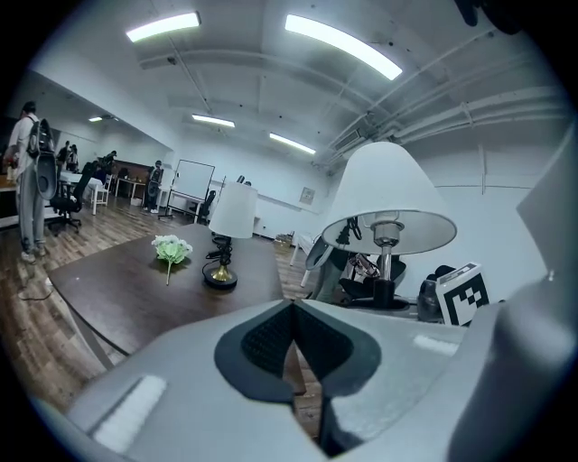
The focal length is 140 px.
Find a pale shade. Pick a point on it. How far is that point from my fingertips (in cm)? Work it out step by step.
Where the fingertips would meet: at (299, 296), depth ≈ 11.0 cm
Pale shade: at (233, 217), depth ≈ 40.1 cm
Ahead = object depth - fingertip depth = 40.1 - 11.0 = 29.1 cm
Right of the fingertips ≈ -18.4 cm
Down from the fingertips ≈ -10.6 cm
Straight-line distance = √(ahead² + right² + down²) = √(29.1² + (-18.4)² + (-10.6)²) = 36.0 cm
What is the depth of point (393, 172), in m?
0.132
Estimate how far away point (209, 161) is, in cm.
341.5
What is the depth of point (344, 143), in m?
2.316
